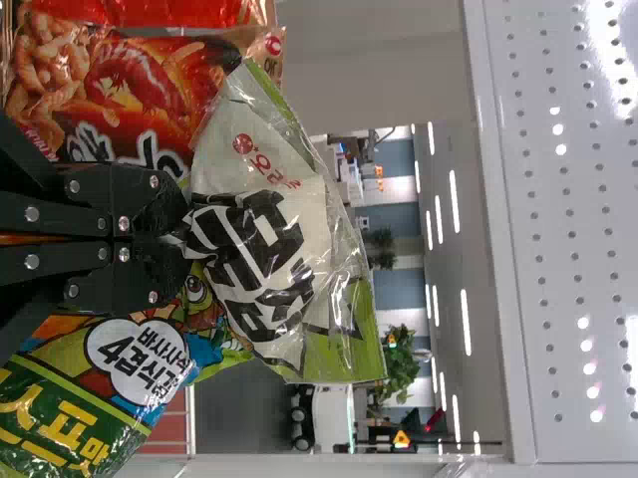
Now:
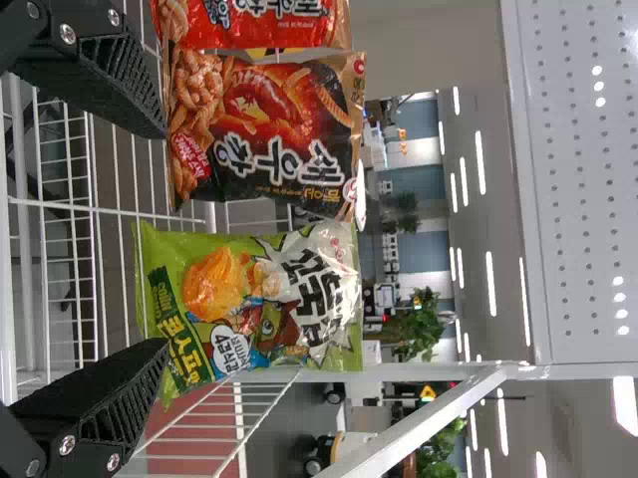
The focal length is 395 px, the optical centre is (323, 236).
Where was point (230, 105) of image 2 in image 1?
[93, 88]
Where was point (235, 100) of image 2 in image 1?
[100, 81]
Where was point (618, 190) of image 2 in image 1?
[618, 221]
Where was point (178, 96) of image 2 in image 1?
[18, 71]
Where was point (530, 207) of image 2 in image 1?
[503, 241]
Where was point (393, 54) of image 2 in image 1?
[364, 85]
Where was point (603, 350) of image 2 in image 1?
[608, 445]
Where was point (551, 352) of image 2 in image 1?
[536, 445]
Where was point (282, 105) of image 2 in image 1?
[161, 88]
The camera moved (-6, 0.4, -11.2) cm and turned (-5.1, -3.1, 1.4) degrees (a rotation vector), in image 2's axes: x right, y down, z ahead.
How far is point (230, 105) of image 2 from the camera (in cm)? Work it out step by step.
Match in image 1: (93, 88)
Lens distortion: small
Corrected for the turn = (93, 88) rotated by (5.1, 3.1, -1.4) degrees = (109, 57)
Shift in x = 109 - 230 = -121 px
Pixels from centre = 109 - 323 = -214 px
Depth = (focal length * move right - pixels from centre * move ahead) / shift = (395 * (-6) - (-214) * (-11.2)) / (-121) = (-2370 - 2396.8) / (-121) = -4766.8 / (-121) = 39.4 cm
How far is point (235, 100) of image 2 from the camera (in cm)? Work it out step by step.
Match in image 1: (100, 81)
Lens distortion: small
Corrected for the turn = (100, 81) rotated by (5.1, 3.1, -1.4) degrees = (115, 50)
Shift in x = 115 - 235 = -120 px
Pixels from centre = 115 - 323 = -208 px
Depth = (focal length * move right - pixels from centre * move ahead) / shift = (395 * (-6) - (-208) * (-11.2)) / (-120) = (-2370 - 2329.6) / (-120) = -4699.6 / (-120) = 39.2 cm
